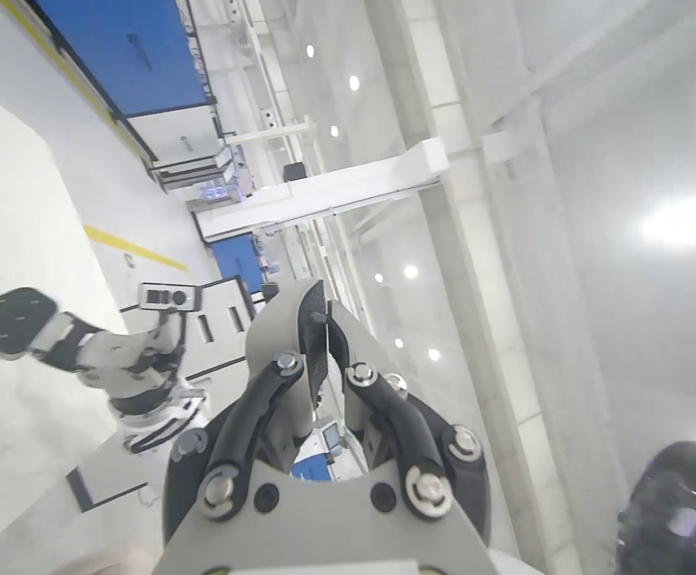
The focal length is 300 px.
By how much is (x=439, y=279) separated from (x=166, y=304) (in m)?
3.74

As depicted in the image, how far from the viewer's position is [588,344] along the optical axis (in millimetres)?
2507

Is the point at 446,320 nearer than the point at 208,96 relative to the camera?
No

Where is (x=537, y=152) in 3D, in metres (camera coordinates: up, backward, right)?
(1.159, -2.570, 1.626)

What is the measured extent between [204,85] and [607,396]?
4.41 m

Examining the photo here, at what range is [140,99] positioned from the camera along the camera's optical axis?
2.27m

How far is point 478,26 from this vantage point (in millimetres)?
2711

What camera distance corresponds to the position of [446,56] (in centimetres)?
304.7

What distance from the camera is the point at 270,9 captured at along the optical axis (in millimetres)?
4869

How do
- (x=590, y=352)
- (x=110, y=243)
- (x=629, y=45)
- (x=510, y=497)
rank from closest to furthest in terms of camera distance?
1. (x=110, y=243)
2. (x=629, y=45)
3. (x=590, y=352)
4. (x=510, y=497)

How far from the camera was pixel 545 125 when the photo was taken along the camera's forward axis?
2467 millimetres

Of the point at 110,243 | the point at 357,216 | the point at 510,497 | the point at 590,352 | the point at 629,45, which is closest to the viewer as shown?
the point at 110,243

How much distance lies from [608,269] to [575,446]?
1.83 meters

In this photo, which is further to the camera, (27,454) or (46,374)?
(46,374)

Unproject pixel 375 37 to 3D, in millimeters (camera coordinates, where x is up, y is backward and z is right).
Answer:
(2999, -3485, 317)

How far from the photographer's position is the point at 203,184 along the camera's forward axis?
3961mm

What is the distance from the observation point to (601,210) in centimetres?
221.5

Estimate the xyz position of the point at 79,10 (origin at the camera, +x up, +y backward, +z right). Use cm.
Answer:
(162.9, -150.7, -157.7)

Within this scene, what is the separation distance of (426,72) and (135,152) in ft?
9.93

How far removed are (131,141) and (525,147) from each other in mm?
3710

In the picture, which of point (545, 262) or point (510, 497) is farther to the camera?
point (510, 497)

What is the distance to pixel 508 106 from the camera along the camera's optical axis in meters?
2.66

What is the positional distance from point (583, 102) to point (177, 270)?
3.65 meters
